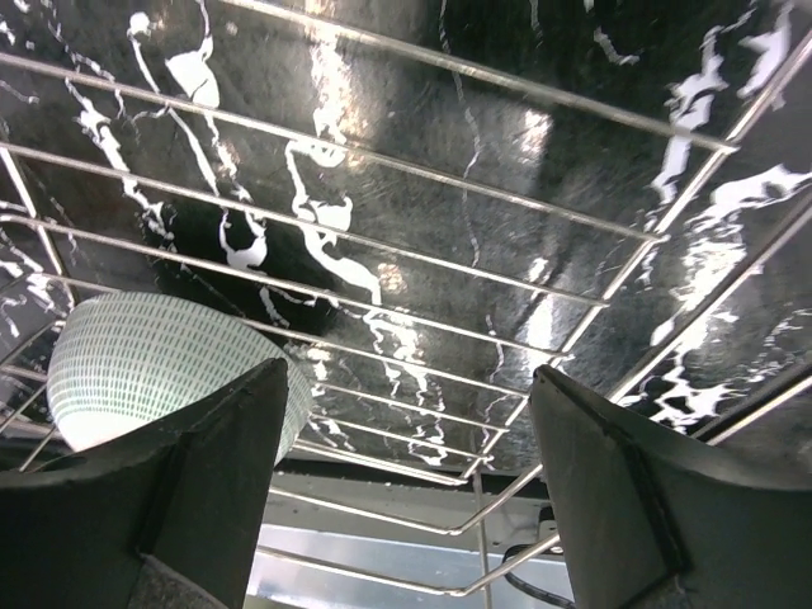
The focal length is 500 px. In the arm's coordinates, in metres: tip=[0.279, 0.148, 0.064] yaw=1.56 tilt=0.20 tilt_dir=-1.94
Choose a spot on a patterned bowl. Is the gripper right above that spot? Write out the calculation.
Patterned bowl: pixel (136, 355)
Where the gripper would land: (434, 253)
Error right in the picture ≈ -0.104 m
Error up in the picture ≈ -0.022 m
Picture right, in the arm's axes = (cos(yaw), sin(yaw)) = (cos(1.56), sin(1.56)) = (0.011, 1.000)
Picture up, in the arm's axes = (-sin(yaw), cos(yaw)) = (-1.000, 0.011)
Move = error right × picture right + error up × picture up = -0.104 × (0.011, 1.000) + (-0.022) × (-1.000, 0.011) = (0.021, -0.104) m
New position = tip + move = (0.279, 0.148) + (0.021, -0.104) = (0.300, 0.044) m
Distance to move = √(0.021² + (-0.104)²) = 0.106 m
Lined up (within 0.02 m)? 0.106 ≥ 0.02, so no
